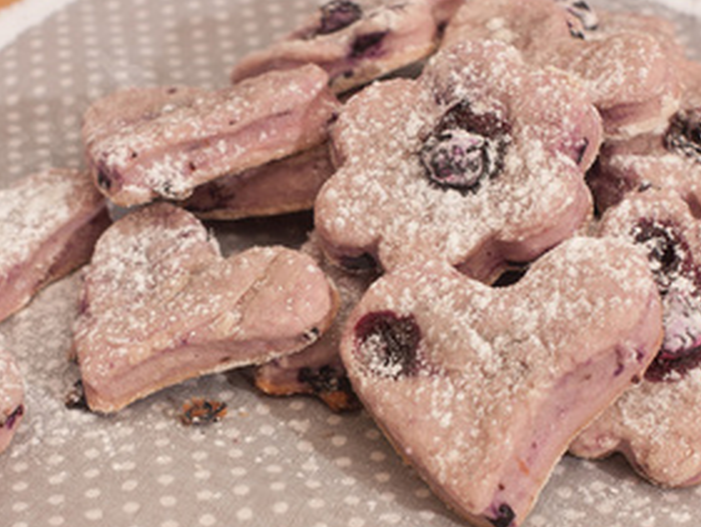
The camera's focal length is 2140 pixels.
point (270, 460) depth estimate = 42.6 cm
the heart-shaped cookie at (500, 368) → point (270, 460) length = 5.3 cm
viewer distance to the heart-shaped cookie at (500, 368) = 40.3 cm
